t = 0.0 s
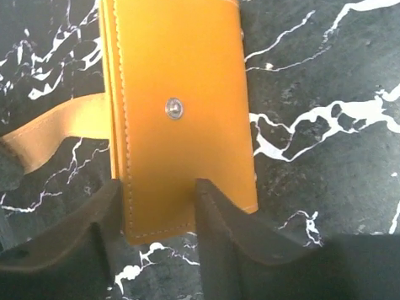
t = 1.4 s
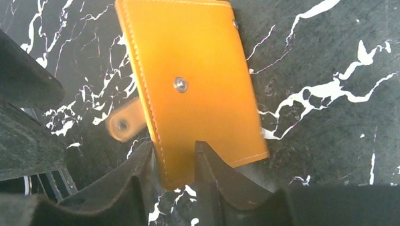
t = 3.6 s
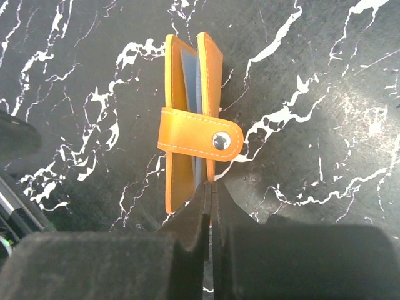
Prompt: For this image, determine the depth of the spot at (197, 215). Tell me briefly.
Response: Roughly 9.3 centimetres from the viewpoint.

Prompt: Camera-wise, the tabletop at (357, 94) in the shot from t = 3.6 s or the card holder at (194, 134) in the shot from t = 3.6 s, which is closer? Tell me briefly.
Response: The card holder.

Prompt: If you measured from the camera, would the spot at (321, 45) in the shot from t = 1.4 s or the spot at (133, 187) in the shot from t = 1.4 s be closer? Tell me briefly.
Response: The closer one is the spot at (133, 187) in the shot from t = 1.4 s.

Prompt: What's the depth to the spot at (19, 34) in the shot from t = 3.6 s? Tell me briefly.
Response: Maybe 29.5 centimetres.

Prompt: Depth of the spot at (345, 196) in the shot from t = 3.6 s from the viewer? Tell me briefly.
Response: The spot at (345, 196) in the shot from t = 3.6 s sits about 18.8 centimetres away.

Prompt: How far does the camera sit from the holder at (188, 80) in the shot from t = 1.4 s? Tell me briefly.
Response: Around 16.0 centimetres.

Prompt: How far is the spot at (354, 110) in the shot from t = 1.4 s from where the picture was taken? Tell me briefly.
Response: 16.6 centimetres or so.

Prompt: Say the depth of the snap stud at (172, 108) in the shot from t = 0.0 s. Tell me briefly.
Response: Its depth is about 14.5 centimetres.

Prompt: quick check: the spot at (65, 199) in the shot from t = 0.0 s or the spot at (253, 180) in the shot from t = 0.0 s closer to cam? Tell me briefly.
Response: The spot at (253, 180) in the shot from t = 0.0 s is nearer the lens.

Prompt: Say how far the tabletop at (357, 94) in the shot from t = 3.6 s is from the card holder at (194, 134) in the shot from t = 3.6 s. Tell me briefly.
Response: My estimate is 12.0 centimetres.

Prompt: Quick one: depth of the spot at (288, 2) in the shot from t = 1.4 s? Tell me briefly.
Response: That's 18.2 centimetres.

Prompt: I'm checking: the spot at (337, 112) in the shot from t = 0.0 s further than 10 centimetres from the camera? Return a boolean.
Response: true

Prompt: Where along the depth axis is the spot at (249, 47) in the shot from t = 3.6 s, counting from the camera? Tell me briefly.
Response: I'd estimate 20.3 centimetres.

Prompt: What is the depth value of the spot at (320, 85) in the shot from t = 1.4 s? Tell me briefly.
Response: Roughly 17.5 centimetres.

